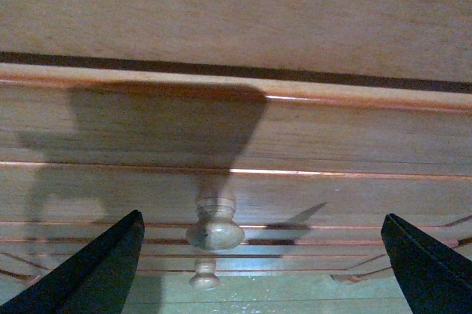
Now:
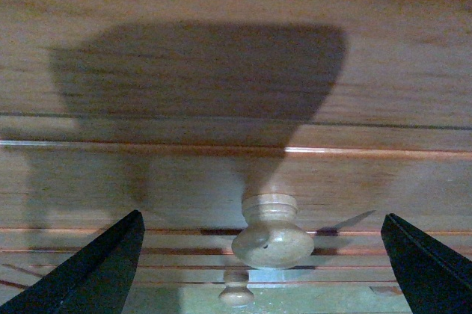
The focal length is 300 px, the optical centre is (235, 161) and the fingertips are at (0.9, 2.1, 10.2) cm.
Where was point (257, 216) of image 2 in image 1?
[204, 214]
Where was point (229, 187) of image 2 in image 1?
[185, 193]
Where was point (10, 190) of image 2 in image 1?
[16, 193]
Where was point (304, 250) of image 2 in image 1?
[235, 238]
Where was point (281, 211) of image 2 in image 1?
[221, 210]
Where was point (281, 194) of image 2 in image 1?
[222, 198]
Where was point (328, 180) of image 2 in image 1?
[251, 190]
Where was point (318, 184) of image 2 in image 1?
[246, 192]
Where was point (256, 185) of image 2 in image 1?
[201, 192]
